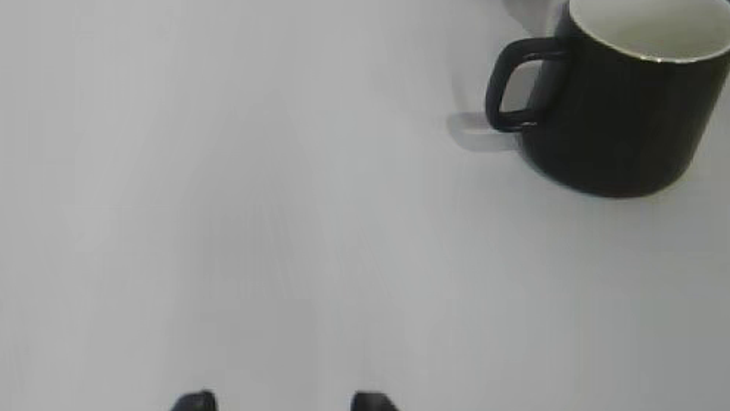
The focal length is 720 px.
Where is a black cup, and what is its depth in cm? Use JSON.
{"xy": [624, 84], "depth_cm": 33.5}
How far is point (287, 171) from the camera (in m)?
0.42
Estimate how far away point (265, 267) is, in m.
0.37
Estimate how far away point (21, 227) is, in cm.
39.6
